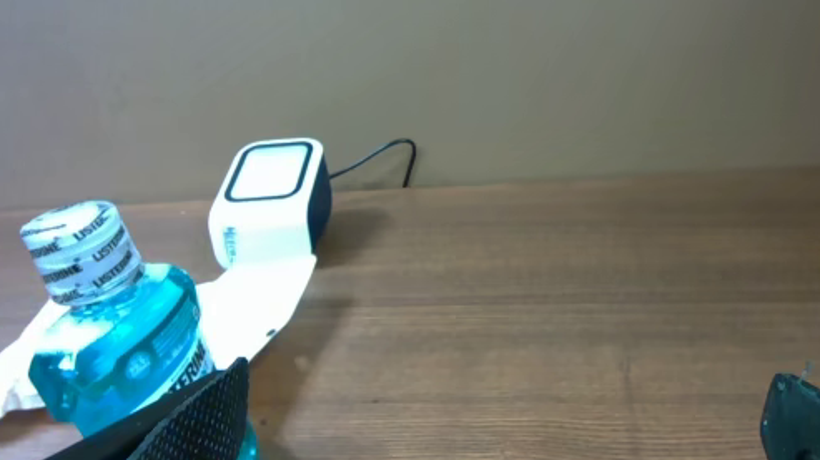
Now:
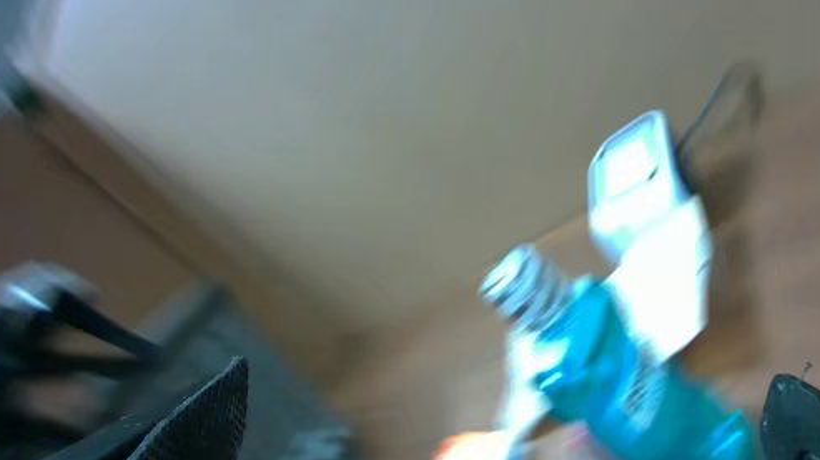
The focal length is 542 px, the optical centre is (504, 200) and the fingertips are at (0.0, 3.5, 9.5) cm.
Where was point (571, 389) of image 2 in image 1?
[83, 383]
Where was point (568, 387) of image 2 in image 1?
[80, 380]
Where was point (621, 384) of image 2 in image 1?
[150, 391]
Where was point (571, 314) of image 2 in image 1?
[128, 298]
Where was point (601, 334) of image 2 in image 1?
[152, 330]
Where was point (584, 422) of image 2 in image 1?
[74, 430]
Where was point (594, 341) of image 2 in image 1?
[145, 334]
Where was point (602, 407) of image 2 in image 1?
[113, 414]
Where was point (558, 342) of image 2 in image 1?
[92, 325]
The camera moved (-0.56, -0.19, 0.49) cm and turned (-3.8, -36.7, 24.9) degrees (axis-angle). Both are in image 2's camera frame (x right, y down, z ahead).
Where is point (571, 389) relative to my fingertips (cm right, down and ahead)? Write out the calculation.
Same point in image 1: (83, 383)
Lens distortion: too large to triangulate
Depth ≈ 24.0 cm
Right of the camera = (x − centre x) × depth / focal length = (571 − 504) × 24.0 / 542 = 3.0 cm
Down from the camera = (y − centre y) × depth / focal length = (389 − 200) × 24.0 / 542 = 8.4 cm
From the fingertips = (right, down, depth) − fingertips = (3.0, 8.4, 24.0) − (0.0, 3.5, 9.5) = (3.0, 4.9, 14.5) cm
Would the fingertips close on that exact spot? no
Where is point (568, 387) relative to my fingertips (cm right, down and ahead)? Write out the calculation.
Same point in image 1: (80, 380)
Lens distortion: too large to triangulate
Depth ≈ 24.0 cm
Right of the camera = (x − centre x) × depth / focal length = (568 − 504) × 24.0 / 542 = 2.8 cm
Down from the camera = (y − centre y) × depth / focal length = (387 − 200) × 24.0 / 542 = 8.3 cm
From the fingertips = (right, down, depth) − fingertips = (2.8, 8.3, 24.0) − (0.0, 3.5, 9.5) = (2.8, 4.8, 14.5) cm
Would the fingertips close on that exact spot? no
